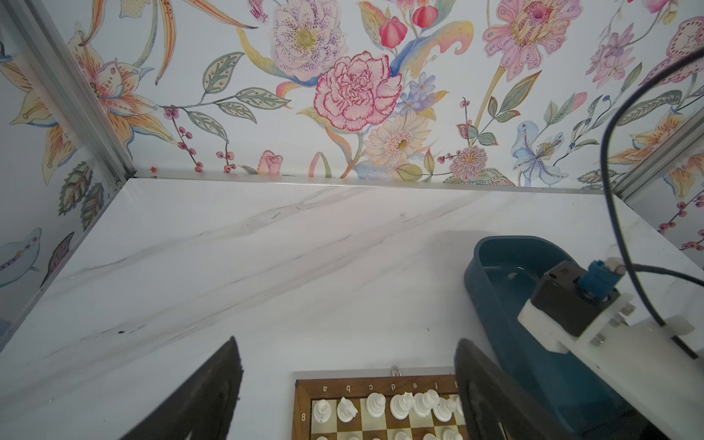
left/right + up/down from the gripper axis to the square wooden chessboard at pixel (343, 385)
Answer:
left: 4 mm, down: 192 mm
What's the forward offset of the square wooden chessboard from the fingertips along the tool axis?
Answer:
approximately 102 mm
